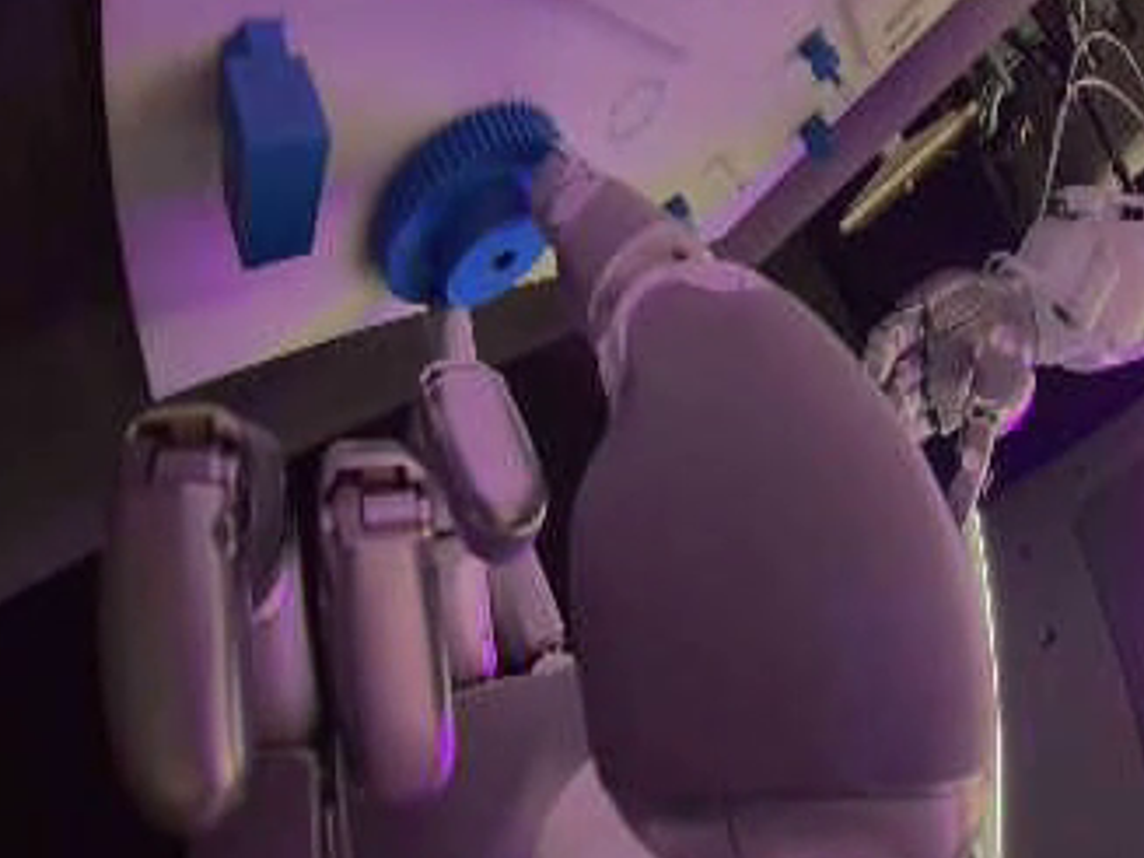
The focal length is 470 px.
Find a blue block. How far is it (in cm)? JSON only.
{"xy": [278, 138], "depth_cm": 5.2}
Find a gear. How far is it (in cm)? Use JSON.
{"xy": [467, 208], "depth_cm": 11.3}
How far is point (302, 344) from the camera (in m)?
0.14
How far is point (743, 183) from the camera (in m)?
0.30
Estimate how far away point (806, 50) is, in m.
0.17
